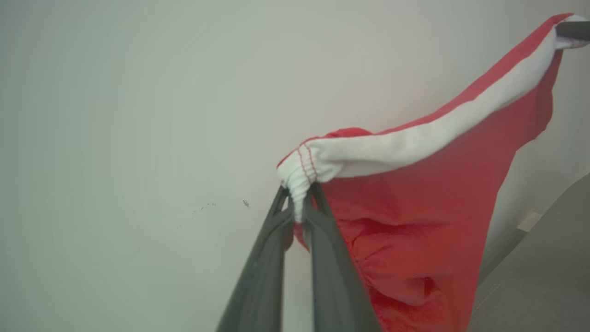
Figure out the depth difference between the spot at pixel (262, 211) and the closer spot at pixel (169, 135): 2.2 in
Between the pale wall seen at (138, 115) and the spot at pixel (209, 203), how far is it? 4.3 in
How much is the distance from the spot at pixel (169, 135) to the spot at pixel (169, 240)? 4.4 in
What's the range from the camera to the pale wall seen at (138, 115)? 8.1 in
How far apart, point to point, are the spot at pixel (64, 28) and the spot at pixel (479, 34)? 21.8 in
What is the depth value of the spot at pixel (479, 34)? 14.4 in
